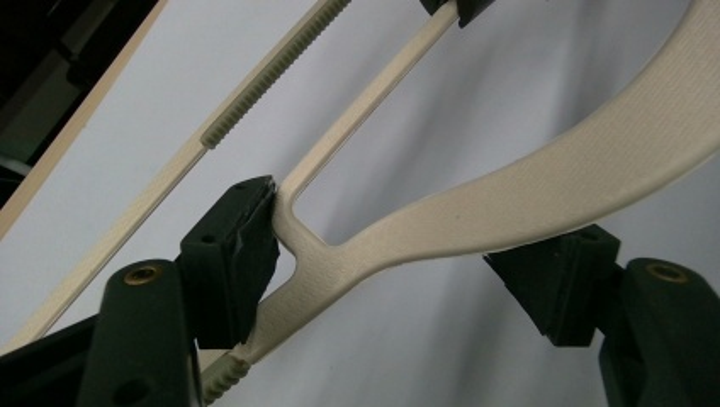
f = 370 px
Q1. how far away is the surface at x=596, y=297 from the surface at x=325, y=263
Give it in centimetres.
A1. 5.8 cm.

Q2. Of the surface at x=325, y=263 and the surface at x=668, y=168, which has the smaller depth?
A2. The surface at x=668, y=168.

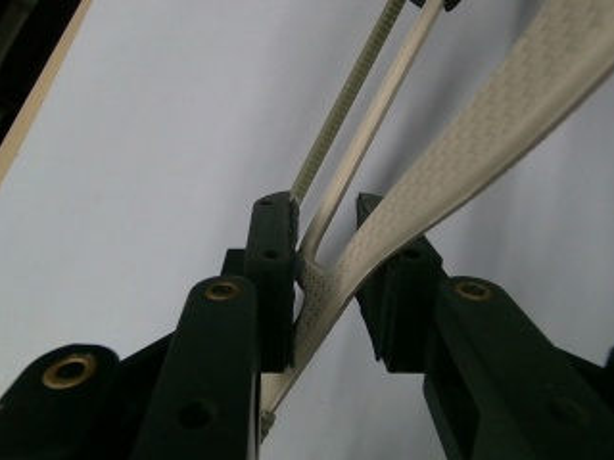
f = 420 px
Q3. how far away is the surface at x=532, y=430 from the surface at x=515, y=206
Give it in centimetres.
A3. 11.7 cm.

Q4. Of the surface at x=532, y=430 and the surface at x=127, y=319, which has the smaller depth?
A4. The surface at x=532, y=430.

